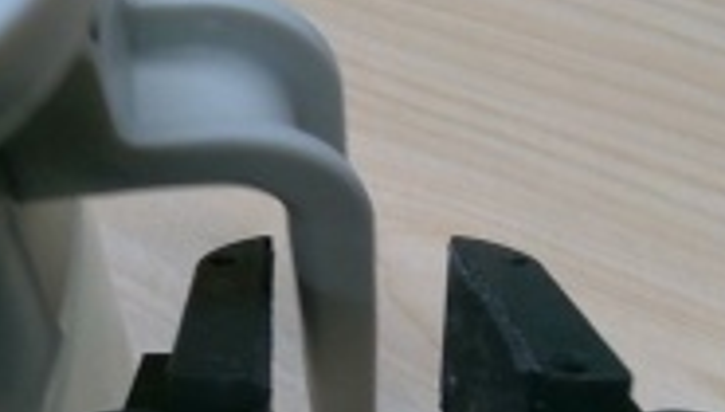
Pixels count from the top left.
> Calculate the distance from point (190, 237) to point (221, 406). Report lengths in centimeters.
Just about 11.1 centimeters.
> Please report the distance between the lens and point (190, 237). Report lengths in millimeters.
181 millimeters.
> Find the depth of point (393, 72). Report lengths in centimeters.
I'd estimate 22.1 centimeters.
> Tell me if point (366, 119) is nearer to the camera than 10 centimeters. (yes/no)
no
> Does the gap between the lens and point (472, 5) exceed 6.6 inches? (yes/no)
yes
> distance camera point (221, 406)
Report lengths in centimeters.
Estimated at 7.4 centimeters.
